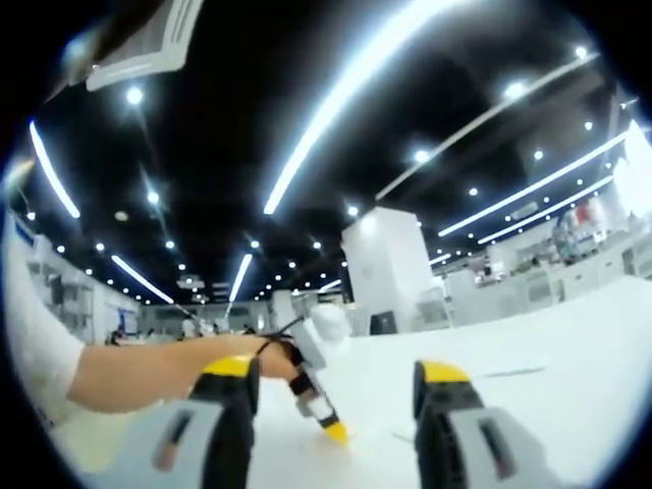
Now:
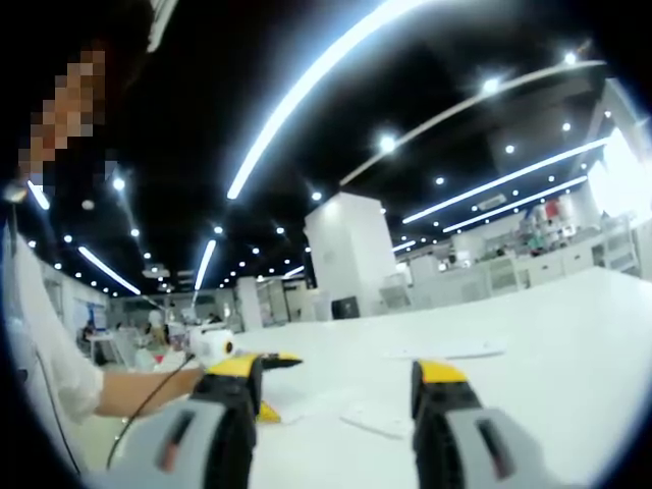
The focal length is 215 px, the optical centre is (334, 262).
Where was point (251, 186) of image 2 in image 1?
[287, 202]
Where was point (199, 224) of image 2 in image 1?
[235, 238]
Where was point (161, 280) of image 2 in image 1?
[195, 291]
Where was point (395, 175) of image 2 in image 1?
[429, 188]
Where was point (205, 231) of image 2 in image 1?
[241, 245]
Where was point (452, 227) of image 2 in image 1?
[487, 238]
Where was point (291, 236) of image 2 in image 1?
[328, 251]
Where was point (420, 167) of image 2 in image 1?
[453, 179]
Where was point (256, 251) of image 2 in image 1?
[292, 265]
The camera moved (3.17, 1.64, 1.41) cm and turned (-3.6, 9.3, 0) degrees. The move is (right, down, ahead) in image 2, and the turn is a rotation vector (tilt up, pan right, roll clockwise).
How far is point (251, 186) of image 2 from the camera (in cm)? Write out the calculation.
In image 1: (287, 202)
Lens distortion: too large to triangulate
Depth ≈ 287.7 cm
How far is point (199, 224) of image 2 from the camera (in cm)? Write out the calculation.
In image 1: (235, 238)
Lens distortion: too large to triangulate
Depth ≈ 330.4 cm
